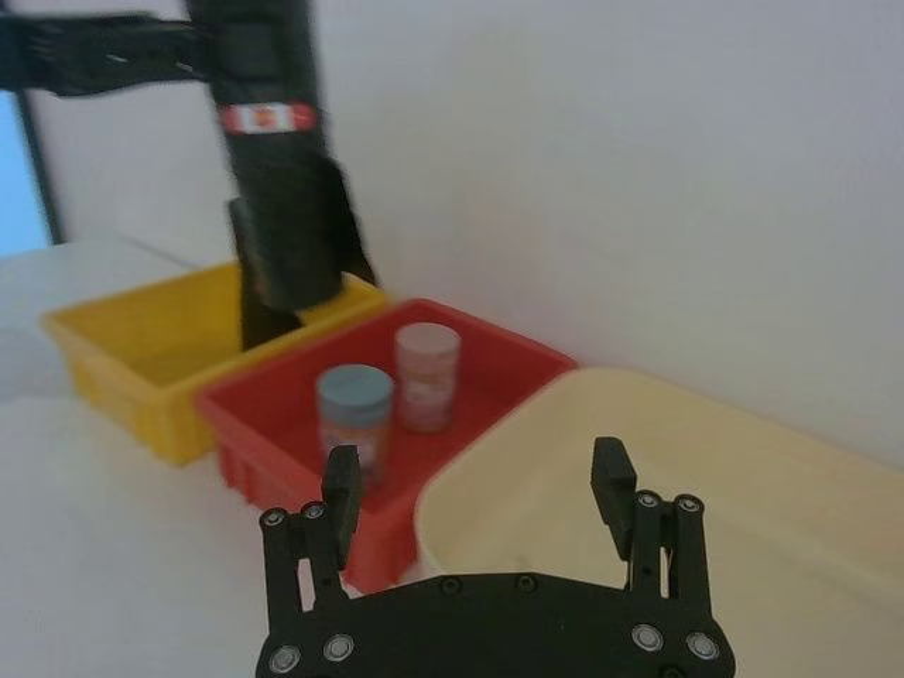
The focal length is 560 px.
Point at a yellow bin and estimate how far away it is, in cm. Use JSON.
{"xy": [143, 346], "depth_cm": 51.8}
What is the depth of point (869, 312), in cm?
34.7
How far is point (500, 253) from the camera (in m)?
0.487
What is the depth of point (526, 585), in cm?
11.5
